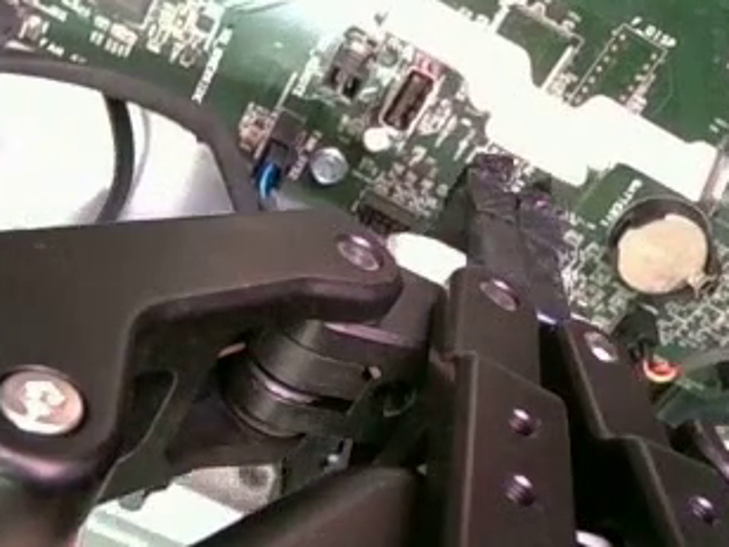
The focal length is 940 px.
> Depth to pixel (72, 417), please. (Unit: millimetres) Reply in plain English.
The distance from the camera to pixel (72, 417) is 72 mm.
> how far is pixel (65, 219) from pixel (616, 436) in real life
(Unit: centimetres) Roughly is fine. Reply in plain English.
Straight-line distance, pixel (616, 436) to pixel (65, 219): 17 cm.
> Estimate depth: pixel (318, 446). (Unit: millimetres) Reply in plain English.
In camera coordinates, pixel (318, 446) has a depth of 114 mm.
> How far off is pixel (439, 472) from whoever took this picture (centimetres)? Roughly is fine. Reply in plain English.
The range from the camera to pixel (439, 472) is 8 cm.
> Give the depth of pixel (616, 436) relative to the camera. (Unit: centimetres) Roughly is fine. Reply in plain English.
The distance from the camera to pixel (616, 436) is 10 cm.
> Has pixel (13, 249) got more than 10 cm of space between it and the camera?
nope
